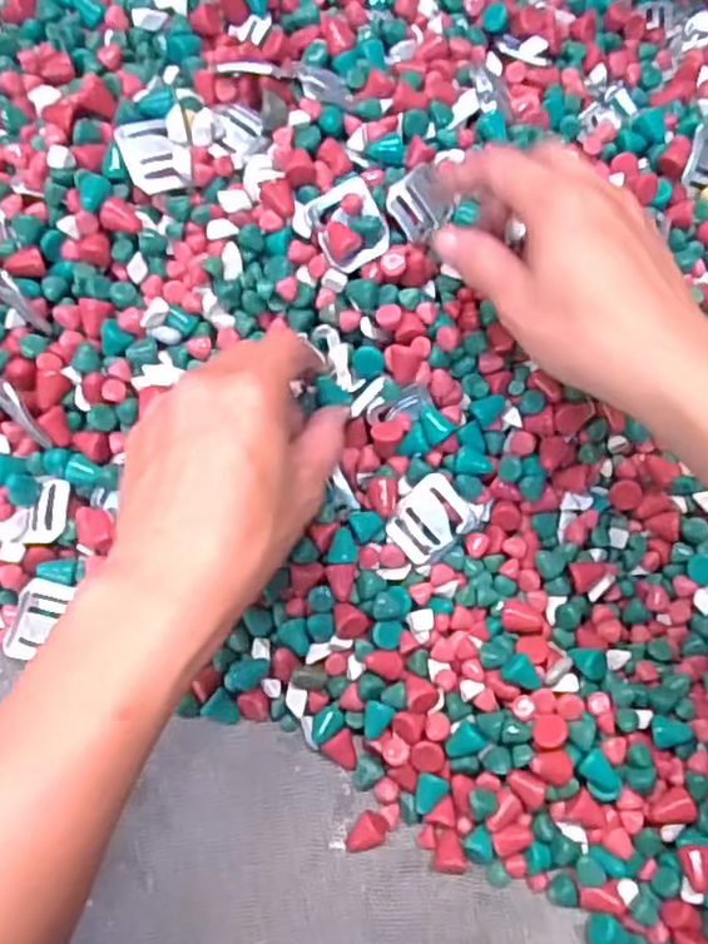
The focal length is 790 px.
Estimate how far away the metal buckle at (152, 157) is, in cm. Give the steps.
Endpoints: (146, 120), (162, 193)
Physical size ≈ 3.3 cm
Size in the image = √((162 - 146)² + (193 - 120)²) = 75 px
Distance = focal length · physical size / size in the image = 790 · 3.3 / 75 = 34.8 cm
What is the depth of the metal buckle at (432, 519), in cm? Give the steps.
Endpoints: (458, 492), (400, 550)
Physical size ≈ 3.6 cm
Size in the image = √((458 - 400)² + (550 - 492)²) = 82 px
Distance = focal length · physical size / size in the image = 790 · 3.6 / 82 = 34.7 cm
